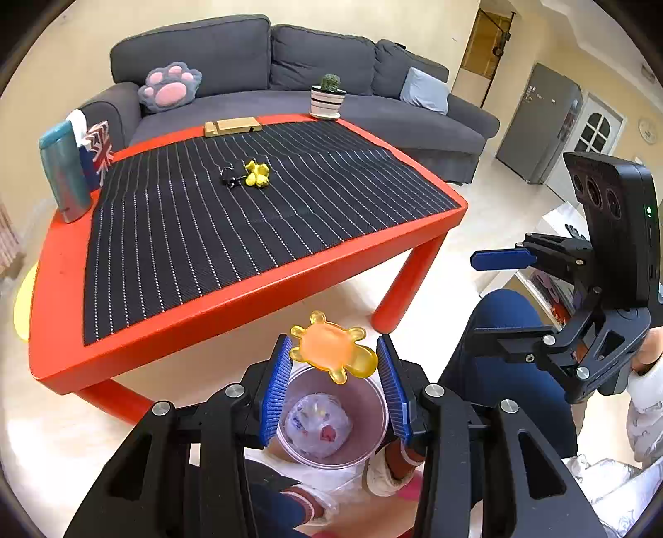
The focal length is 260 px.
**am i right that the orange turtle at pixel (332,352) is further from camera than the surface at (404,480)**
nope

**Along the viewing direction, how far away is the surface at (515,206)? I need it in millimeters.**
1738 millimeters

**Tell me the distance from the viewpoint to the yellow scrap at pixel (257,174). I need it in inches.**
12.8 inches

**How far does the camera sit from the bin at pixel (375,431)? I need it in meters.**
0.426 meters

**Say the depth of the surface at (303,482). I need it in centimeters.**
46.3 centimeters

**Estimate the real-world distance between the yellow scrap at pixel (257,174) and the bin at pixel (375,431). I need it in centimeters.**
48.8 centimeters

